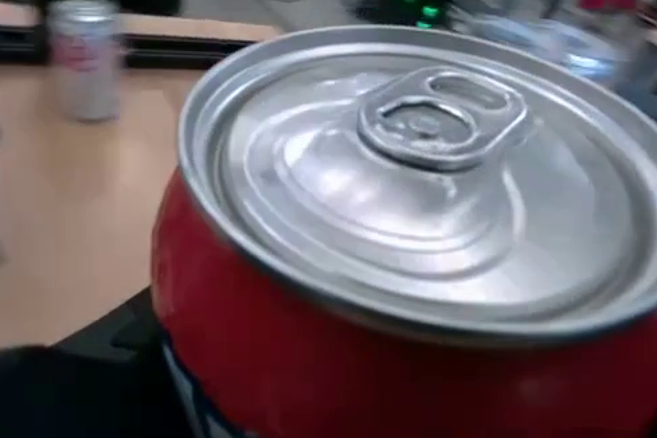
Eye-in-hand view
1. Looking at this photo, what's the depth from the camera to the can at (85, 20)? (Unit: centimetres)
The camera is 45.6 cm from the can at (85, 20).
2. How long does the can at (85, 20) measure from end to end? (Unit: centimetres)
Roughly 13.0 cm at its longest.
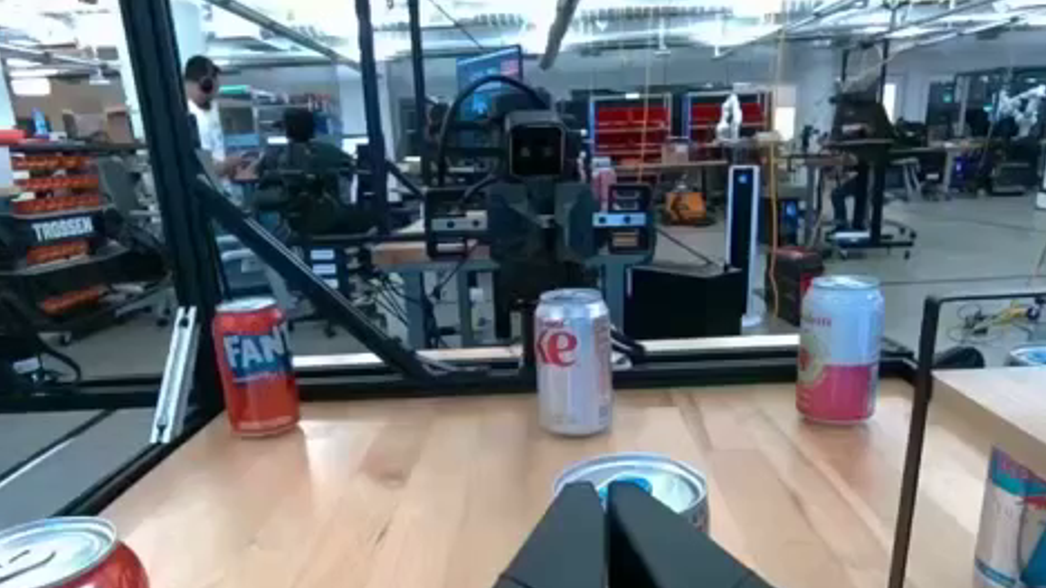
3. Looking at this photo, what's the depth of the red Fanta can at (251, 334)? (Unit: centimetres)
The camera is 64.4 cm from the red Fanta can at (251, 334).
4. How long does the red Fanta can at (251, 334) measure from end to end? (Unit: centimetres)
Roughly 12.5 cm at its longest.
